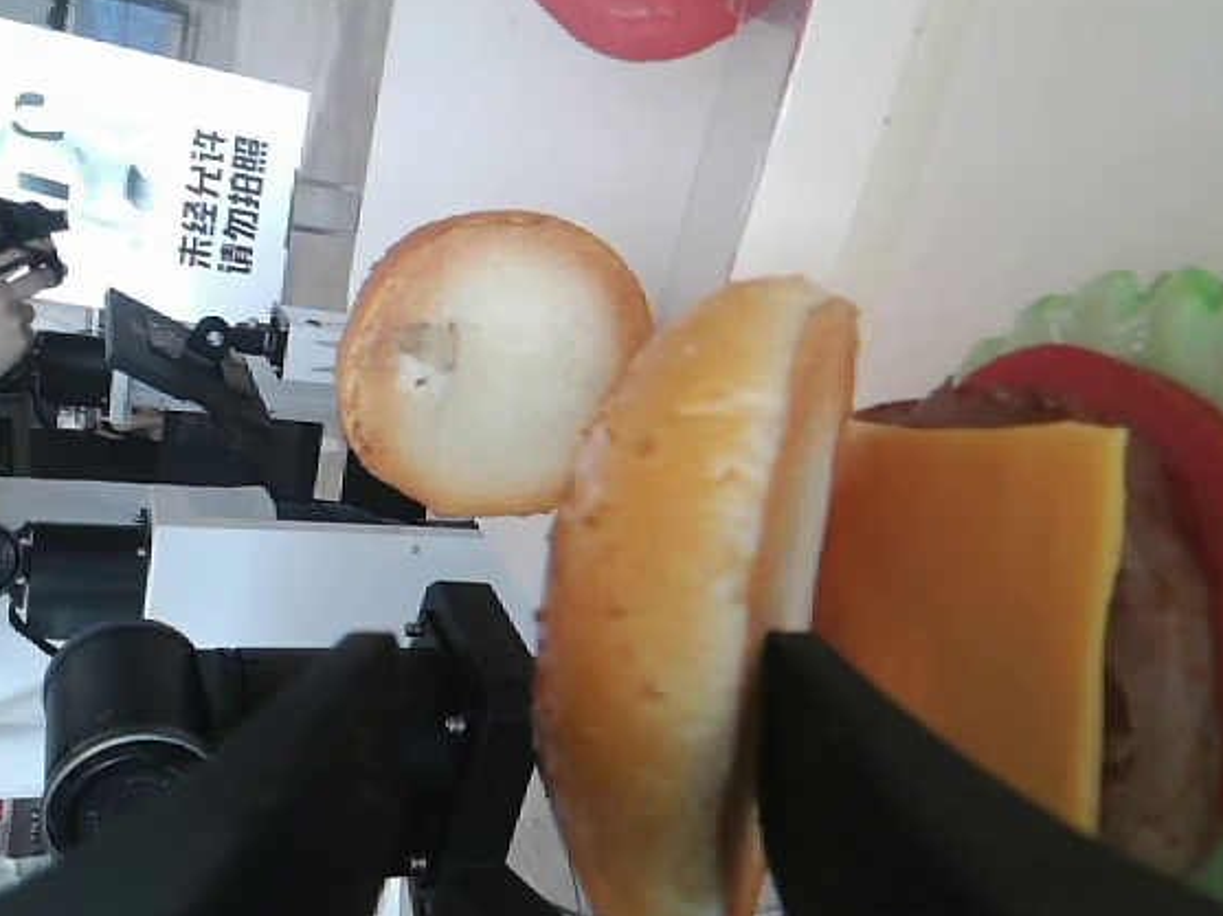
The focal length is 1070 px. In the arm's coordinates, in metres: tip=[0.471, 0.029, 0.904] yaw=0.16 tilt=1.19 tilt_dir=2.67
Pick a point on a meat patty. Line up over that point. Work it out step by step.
Meat patty: at (1158, 660)
Going straight down, the gripper lands at: (577, 701)
Error right in the image ≈ 0.026 m
Error up in the image ≈ 0.005 m
Image right, in the arm's axes = (cos(yaw), sin(yaw)) = (cos(0.16), sin(0.16)) = (0.987, 0.159)
Image up, in the arm's axes = (-sin(yaw), cos(yaw)) = (-0.159, 0.987)
Move = error right × image right + error up × image up = 0.026 × (0.987, 0.159) + 0.005 × (-0.159, 0.987) = (0.025, 0.009) m
New position = tip + move = (0.471, 0.029) + (0.025, 0.009) = (0.496, 0.038) m
Distance to move = √(0.025² + 0.009²) = 0.027 m
Already lined up (within 0.02 m)? 0.027 ≥ 0.02, so no
